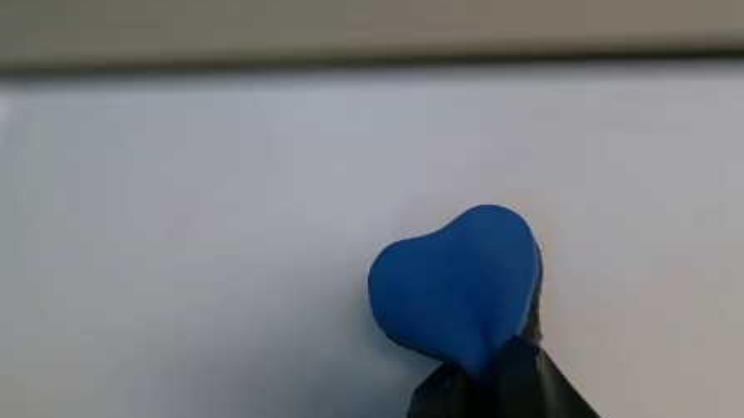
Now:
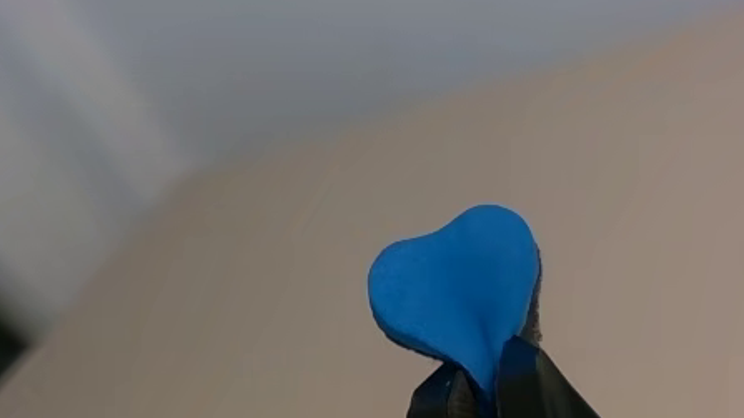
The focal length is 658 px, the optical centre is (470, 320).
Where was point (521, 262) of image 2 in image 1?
moved
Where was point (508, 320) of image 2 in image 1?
moved
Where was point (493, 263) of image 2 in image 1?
moved
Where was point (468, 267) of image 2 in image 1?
moved
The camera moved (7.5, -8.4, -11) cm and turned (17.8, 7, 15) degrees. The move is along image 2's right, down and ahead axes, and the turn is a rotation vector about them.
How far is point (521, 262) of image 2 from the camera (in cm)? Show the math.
In image 1: it moved, so can't triangulate
Depth by eye ~ 12.8 cm
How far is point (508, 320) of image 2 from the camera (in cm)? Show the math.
In image 1: it moved, so can't triangulate
Depth by eye ~ 12.4 cm
